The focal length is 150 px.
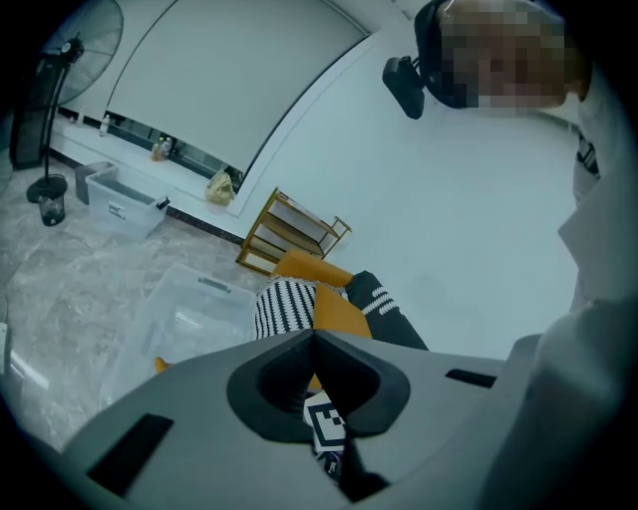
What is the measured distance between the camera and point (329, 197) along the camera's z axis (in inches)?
54.73

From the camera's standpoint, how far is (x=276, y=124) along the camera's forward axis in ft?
3.280

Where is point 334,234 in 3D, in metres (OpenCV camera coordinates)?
(0.146, -0.166, 1.287)

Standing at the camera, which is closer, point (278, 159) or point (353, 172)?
point (278, 159)

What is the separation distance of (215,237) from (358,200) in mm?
1460

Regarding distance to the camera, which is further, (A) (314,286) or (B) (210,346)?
(A) (314,286)

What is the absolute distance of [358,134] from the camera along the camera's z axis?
1102 millimetres

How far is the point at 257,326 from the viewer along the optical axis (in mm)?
797

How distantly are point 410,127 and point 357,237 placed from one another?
51.58 inches

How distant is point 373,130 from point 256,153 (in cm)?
106.6

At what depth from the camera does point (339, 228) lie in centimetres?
149.2

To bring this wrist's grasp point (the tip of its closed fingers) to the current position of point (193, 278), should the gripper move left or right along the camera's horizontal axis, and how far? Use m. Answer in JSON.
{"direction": "left", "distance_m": 0.590}

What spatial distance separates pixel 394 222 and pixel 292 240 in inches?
33.51

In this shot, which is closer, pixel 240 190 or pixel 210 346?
pixel 210 346

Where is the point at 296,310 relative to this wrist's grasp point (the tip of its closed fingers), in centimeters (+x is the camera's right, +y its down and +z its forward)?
(-11.2, 23.0, 61.1)

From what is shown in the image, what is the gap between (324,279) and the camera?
1.010 metres

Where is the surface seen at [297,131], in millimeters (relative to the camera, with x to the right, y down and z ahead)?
(-156, -958, 988)

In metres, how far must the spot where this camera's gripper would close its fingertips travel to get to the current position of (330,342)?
0.026

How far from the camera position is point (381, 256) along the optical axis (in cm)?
114.0

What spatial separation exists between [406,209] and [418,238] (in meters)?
0.288

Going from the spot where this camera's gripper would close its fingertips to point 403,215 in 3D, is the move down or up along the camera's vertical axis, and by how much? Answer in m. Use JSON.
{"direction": "up", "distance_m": 0.362}

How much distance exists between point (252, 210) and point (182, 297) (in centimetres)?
89.5

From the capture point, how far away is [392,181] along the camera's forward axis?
1.293 meters

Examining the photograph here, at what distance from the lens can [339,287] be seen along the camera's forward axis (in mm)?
1110

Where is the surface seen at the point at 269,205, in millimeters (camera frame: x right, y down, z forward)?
(-346, -348, 1035)

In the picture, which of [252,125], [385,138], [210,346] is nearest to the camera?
[210,346]

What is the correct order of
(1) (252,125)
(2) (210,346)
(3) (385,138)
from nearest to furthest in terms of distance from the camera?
(2) (210,346) → (1) (252,125) → (3) (385,138)
